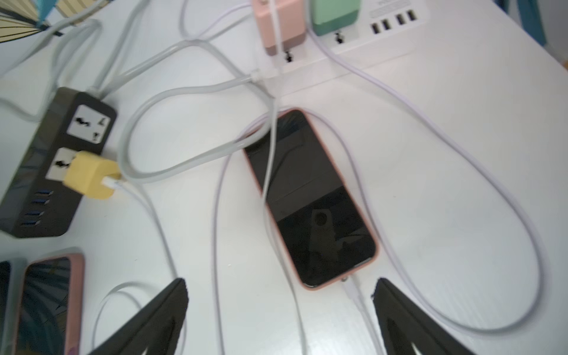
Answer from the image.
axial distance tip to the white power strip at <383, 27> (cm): 16.3
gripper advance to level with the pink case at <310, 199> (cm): 9.1
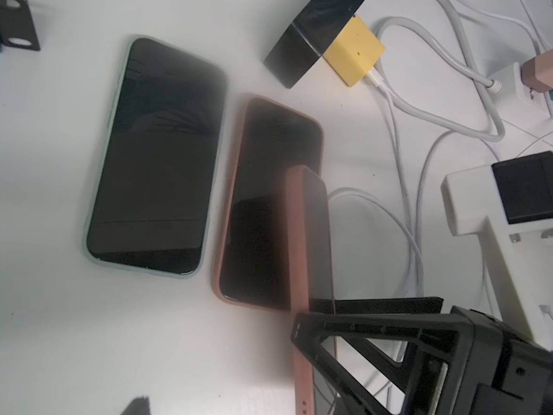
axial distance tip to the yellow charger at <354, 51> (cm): 24.6
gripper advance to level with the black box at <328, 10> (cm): 21.7
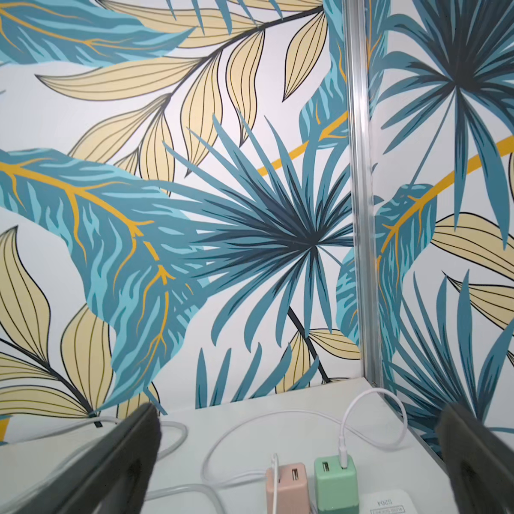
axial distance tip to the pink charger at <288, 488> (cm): 8.9
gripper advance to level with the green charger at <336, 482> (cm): 9.6
